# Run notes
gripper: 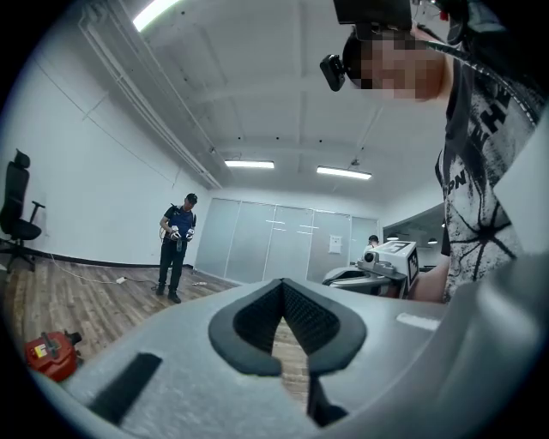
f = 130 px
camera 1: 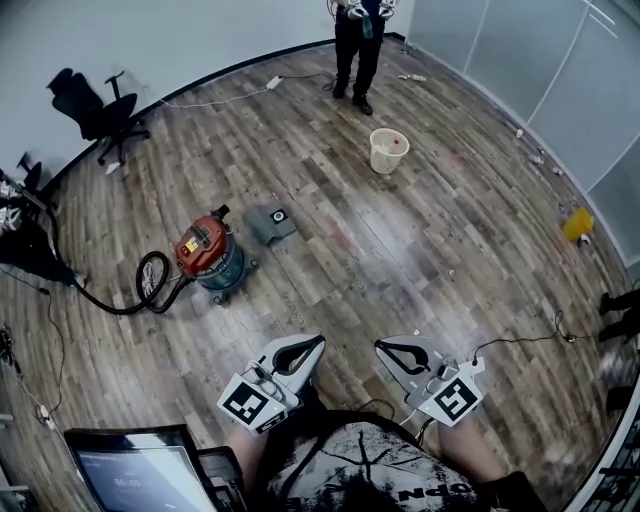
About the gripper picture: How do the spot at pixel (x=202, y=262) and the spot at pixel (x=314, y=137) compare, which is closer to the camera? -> The spot at pixel (x=314, y=137).
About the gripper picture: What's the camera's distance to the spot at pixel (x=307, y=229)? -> 352 cm.
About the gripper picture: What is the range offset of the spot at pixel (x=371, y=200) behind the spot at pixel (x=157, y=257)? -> 96 cm.
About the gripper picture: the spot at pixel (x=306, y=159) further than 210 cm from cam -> Yes.
